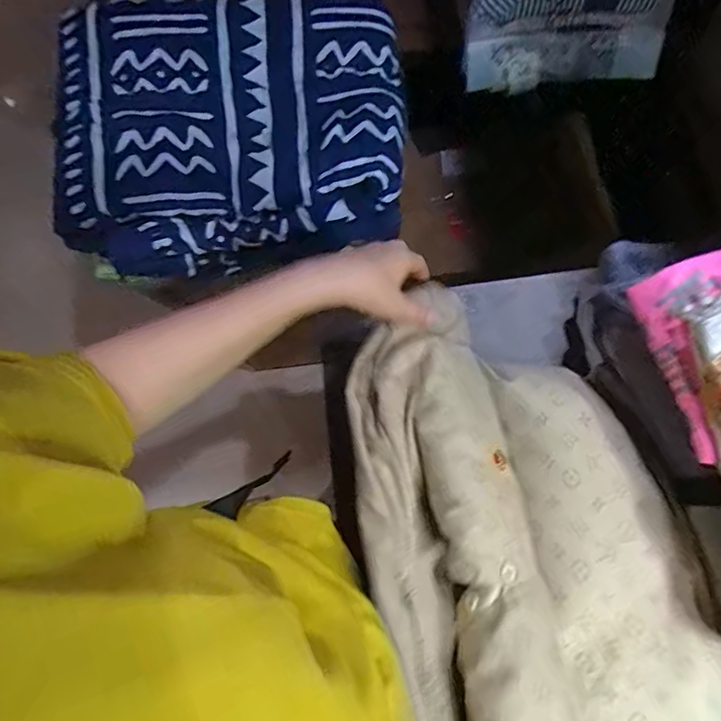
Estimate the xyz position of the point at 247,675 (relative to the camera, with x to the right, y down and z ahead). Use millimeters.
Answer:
(-50, 142, 245)

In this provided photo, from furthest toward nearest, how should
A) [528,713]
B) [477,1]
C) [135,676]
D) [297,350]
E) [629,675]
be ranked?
[297,350] → [477,1] → [629,675] → [528,713] → [135,676]

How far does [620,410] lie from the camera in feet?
1.750

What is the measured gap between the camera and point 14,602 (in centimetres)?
18.8

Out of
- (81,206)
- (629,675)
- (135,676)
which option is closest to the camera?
(135,676)

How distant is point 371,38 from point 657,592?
80.7 centimetres

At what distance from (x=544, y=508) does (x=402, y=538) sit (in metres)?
0.141

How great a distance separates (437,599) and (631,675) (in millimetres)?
181

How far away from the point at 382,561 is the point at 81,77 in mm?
781

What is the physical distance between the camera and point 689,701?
1.482 ft

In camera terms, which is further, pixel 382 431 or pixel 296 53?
pixel 296 53

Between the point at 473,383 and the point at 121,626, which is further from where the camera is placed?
the point at 473,383

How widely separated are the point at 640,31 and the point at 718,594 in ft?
3.024

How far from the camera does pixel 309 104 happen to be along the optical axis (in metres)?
0.770

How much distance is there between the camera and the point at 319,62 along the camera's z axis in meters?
0.771

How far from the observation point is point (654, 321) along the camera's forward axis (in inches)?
17.88

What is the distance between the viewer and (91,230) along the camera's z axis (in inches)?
29.72

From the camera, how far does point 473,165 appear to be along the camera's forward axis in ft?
3.753

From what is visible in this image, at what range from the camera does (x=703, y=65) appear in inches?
34.46

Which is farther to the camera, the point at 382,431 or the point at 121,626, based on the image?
the point at 382,431

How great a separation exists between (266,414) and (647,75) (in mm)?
1139

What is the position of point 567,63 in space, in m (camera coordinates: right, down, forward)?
(0.388, -0.555, 0.934)

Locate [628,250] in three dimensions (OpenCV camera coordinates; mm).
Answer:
(283, -116, 530)
